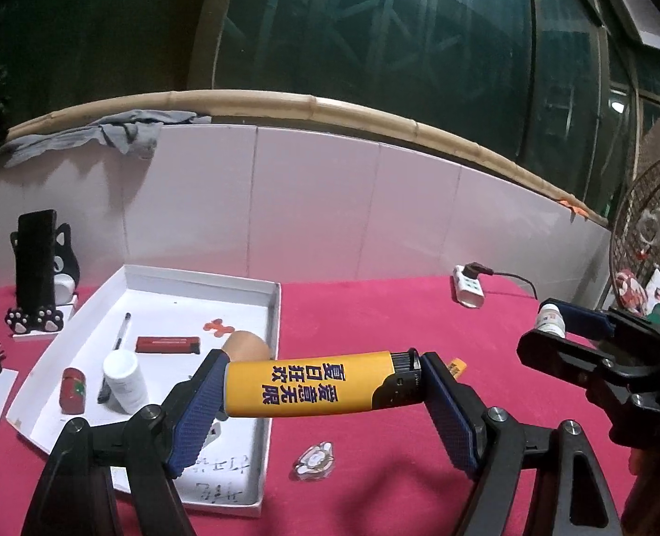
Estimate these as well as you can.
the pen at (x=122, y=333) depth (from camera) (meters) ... 0.287
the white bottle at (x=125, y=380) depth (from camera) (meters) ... 0.180
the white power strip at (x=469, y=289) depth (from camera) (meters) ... 0.501
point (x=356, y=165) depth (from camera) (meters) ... 0.435
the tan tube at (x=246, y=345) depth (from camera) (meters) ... 0.265
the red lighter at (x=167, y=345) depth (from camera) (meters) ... 0.282
